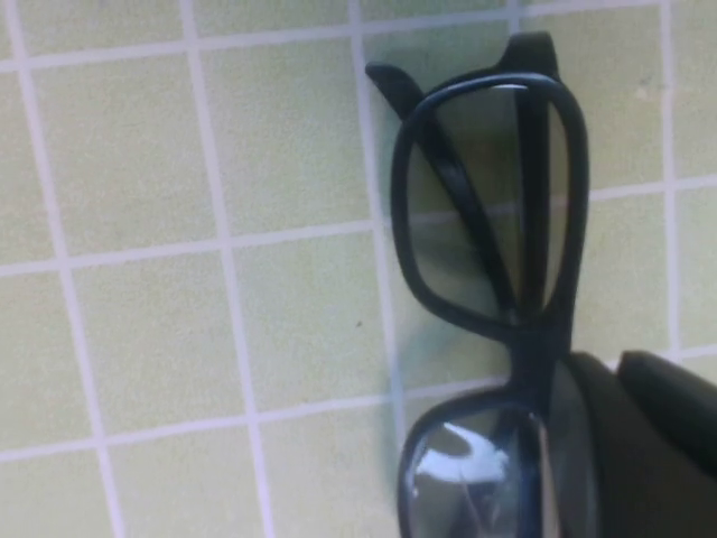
Q1. What's the depth to pixel 421,192 in cm? Digits only.
A1. 18.2

Q2. Say which is nearer to the lens: pixel 416,500 or pixel 687,409.
A2. pixel 687,409

Q3. Checking: how far is pixel 393,506 from my camera right now in cm? Digits only.
A3. 19.8

Q4. For this image, determine the depth of pixel 380,279. Measure in cm. Digits only.
A4. 18.5

Q5. Report the depth value at pixel 382,267. Measure in cm. Digits only.
A5. 18.5

Q6. What depth does the camera see pixel 657,30 at in cm? Digits only.
A6. 18.5

